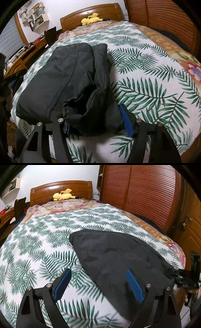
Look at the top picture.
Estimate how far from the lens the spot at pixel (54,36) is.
112.2 cm.
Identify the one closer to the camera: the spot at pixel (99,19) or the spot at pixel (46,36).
The spot at pixel (46,36).
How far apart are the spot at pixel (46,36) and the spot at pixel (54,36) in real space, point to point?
23.1 cm.
